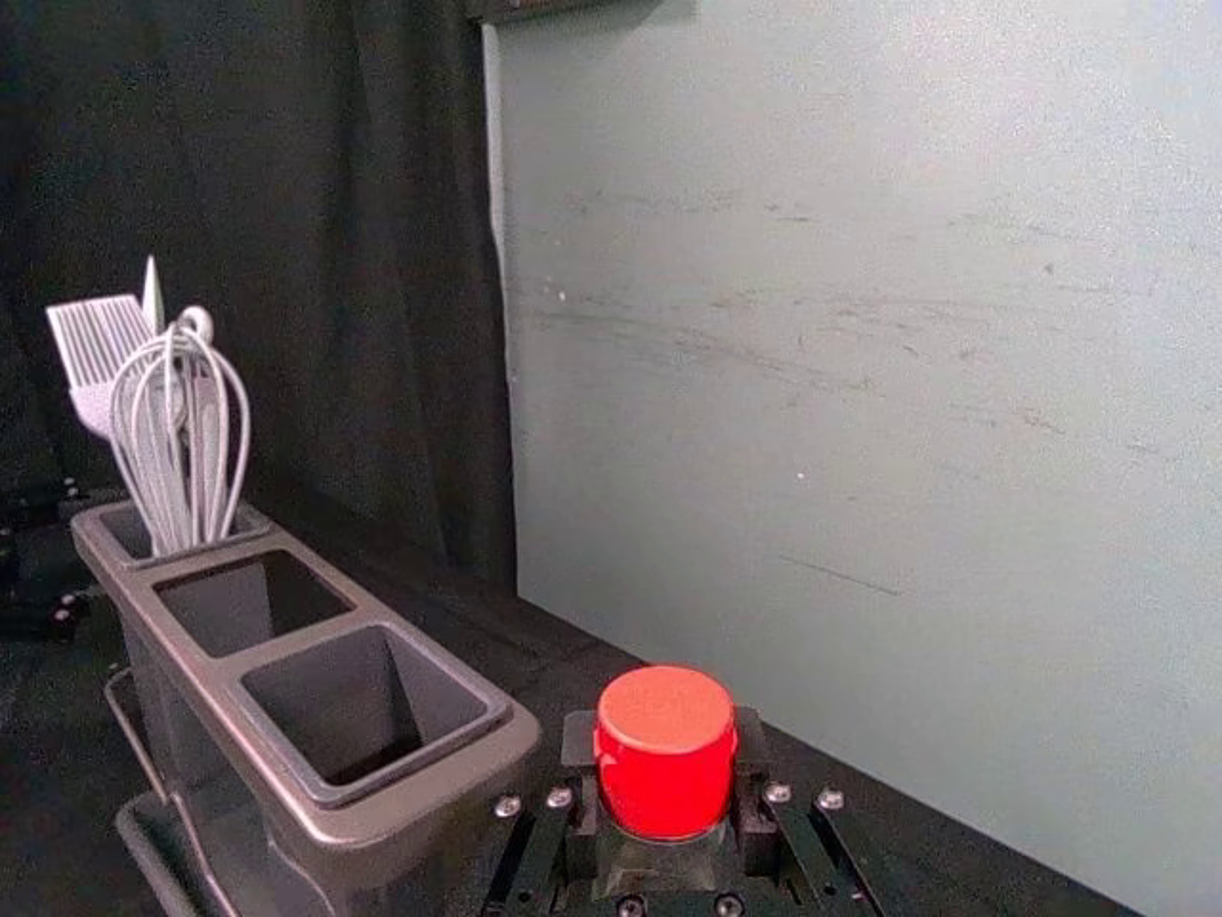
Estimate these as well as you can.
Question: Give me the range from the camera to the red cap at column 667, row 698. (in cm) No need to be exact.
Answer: Roughly 14 centimeters from the viewpoint.

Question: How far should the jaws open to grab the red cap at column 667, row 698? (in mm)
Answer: 25 millimeters wide.

